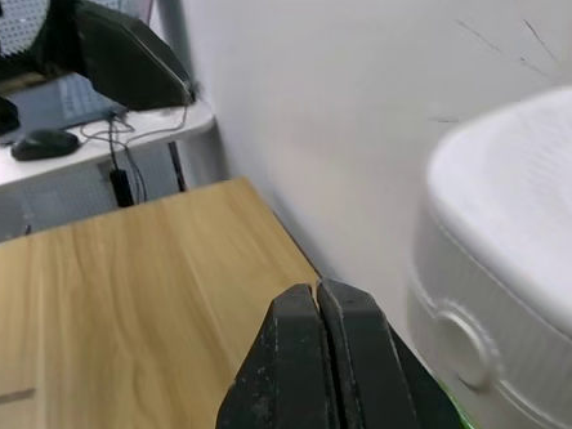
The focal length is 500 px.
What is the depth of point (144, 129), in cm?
85.7
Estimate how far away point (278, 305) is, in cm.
8.5
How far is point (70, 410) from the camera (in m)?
0.378
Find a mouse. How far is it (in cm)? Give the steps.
Location: (48, 139)
Endpoints: (10, 147), (79, 140)
Size in the image = sqrt((79 - 10)**2 + (147 - 140)**2) = 69 px
Actual size ~ 11.7 cm
Distance from the camera = focal length * actual size / size in the image = 500 * 11.7 / 69 = 84.8 cm
